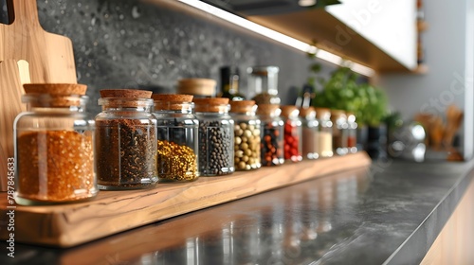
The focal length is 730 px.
how far the glass spice jar at (54,146) from the cork lid on jar at (54,94)
Round it. Tell me briefly. My estimate is 5 cm.
What's the straight distance from the brown ground spice in jar at (55,166) over to point (130,158)? Round it. Tell me briefly. Close to 9 cm.
What is the depth value of the cork lid on jar at (54,94)? Round it. Tell me briefly. Somewhere near 66 cm.
Depth check: which is nearer the camera, point (85,16) or the brown ground spice in jar at (55,166)? Tell me briefly. Looks like the brown ground spice in jar at (55,166).
If you measured from the camera, how much farther would point (71,15) be than the glass spice jar at (54,146)? Round it. Tell me briefly. 17 cm.
Does point (130,158) lie farther from the camera than point (211,161)? True or false? false
